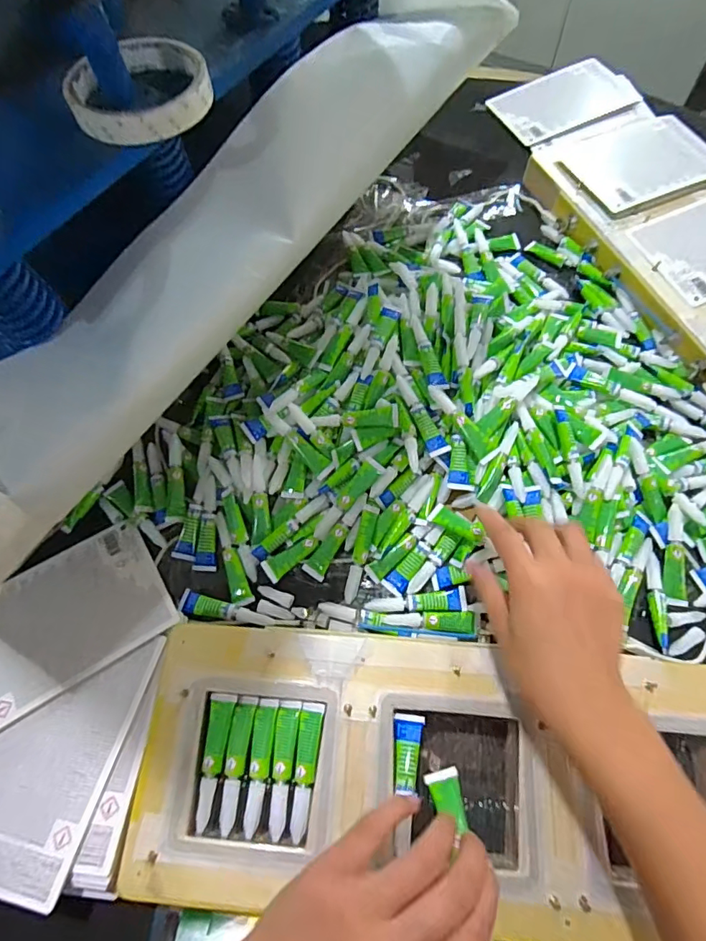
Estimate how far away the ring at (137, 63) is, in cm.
31.3
